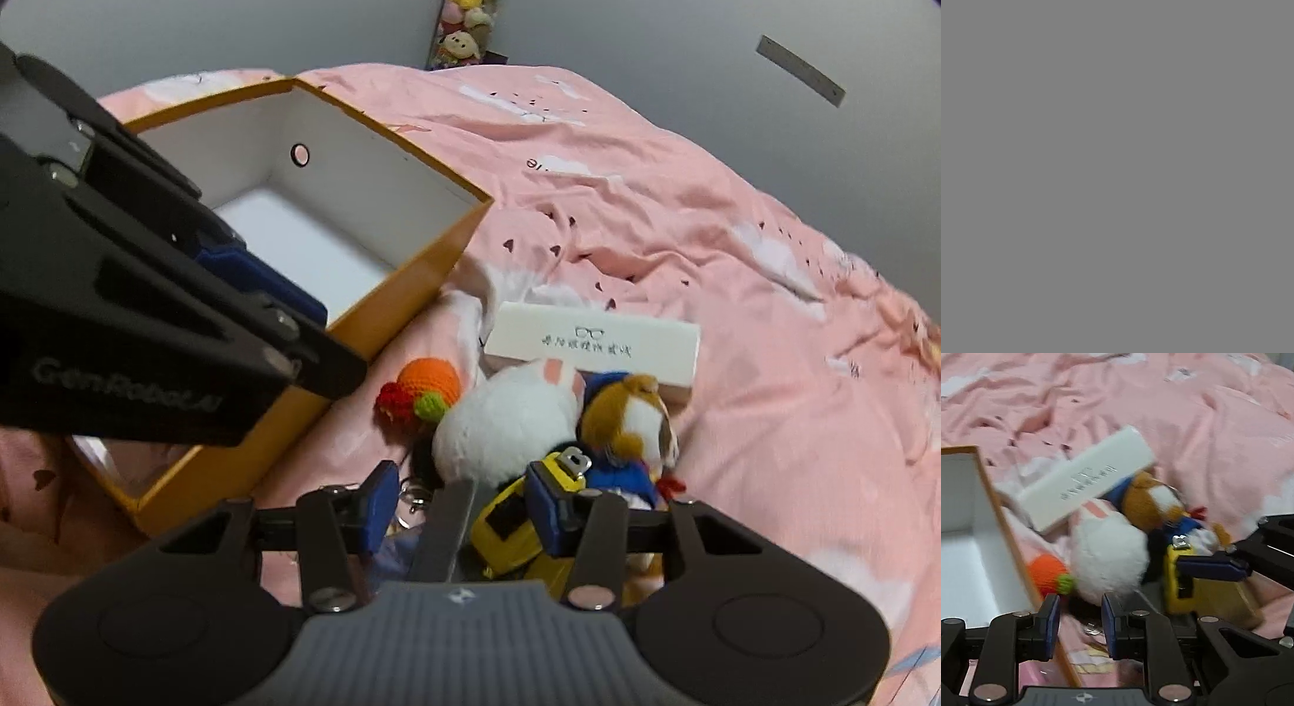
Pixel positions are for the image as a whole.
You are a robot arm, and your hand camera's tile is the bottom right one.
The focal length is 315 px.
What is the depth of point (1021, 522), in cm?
32.2
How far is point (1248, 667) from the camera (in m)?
0.063
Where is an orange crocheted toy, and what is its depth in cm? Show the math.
Position in the image: (1046, 575)
Opposite edges: (1039, 555), (1059, 594)
Apparent size = sqrt((1059 - 1039)^2 + (594 - 555)^2) = 44 px
Physical size ≈ 4.1 cm
Distance = focal length * physical size / apparent size = 315 * 4.1 / 44 = 29.4 cm
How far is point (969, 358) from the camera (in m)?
0.500
